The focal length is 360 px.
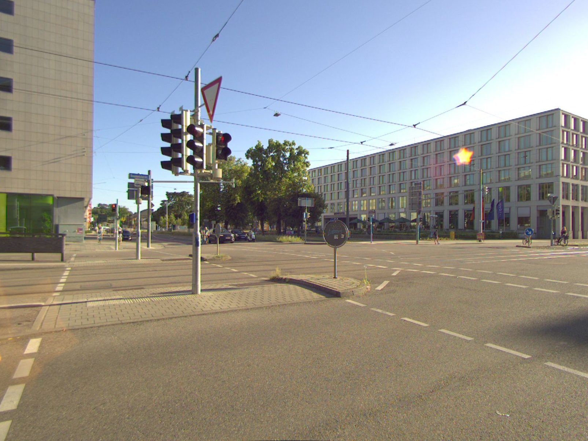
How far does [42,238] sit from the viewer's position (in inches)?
562

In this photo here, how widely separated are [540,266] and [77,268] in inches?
607

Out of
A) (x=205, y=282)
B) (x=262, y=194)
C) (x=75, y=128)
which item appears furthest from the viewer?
(x=262, y=194)

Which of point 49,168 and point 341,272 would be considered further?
point 49,168

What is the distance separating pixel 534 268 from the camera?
40.2ft

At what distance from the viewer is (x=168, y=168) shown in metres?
7.11

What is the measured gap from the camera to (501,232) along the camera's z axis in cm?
6617

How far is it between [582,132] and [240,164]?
6896 centimetres

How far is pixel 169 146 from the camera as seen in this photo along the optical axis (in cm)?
699

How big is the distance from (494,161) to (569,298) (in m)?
78.8

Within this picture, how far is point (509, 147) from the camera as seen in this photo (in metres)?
73.3

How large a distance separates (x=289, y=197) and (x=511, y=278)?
4640 cm

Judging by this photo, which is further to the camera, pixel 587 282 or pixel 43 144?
pixel 43 144

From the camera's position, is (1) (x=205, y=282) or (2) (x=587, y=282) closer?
(1) (x=205, y=282)

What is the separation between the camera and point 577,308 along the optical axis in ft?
21.3

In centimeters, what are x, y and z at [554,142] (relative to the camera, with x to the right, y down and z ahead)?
(4752, -1368, 6669)

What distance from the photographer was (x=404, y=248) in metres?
22.5

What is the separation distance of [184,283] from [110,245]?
21.2 m

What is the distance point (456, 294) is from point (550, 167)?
74.6 meters

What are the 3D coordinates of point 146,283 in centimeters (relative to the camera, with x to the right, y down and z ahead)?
(-341, 139, 829)

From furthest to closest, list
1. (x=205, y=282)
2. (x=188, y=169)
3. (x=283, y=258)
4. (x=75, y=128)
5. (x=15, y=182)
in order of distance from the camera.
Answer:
(x=75, y=128) > (x=15, y=182) > (x=283, y=258) > (x=205, y=282) > (x=188, y=169)

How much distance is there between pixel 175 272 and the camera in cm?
1052

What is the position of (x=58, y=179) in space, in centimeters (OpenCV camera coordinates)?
(-2193, -370, 3344)
